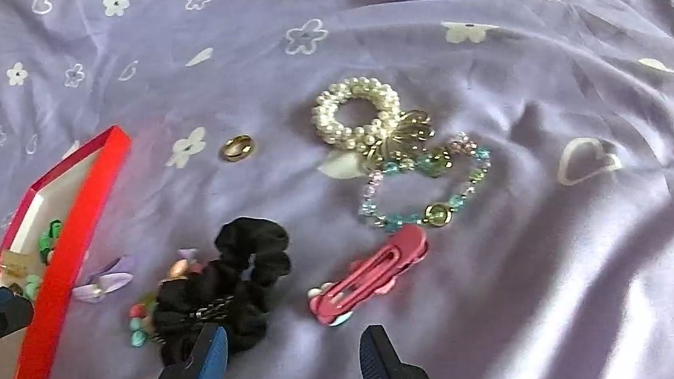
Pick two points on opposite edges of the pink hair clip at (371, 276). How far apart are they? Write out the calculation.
True span ≈ 5.9 cm
Edges: (315, 316), (426, 237)
Apparent span = √((426 − 315)² + (316 − 237)²) = 136 px
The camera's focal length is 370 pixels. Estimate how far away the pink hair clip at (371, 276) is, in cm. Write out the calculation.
Depth = focal length × true span ÷ apparent span = 370 × 5.9 ÷ 136 = 16.1 cm
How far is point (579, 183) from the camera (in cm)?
13.4
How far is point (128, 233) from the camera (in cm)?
27.4
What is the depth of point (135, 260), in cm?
25.0
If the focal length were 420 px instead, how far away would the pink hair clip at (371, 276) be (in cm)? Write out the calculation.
Depth = focal length × true span ÷ apparent span = 420 × 5.9 ÷ 136 = 18.2 cm
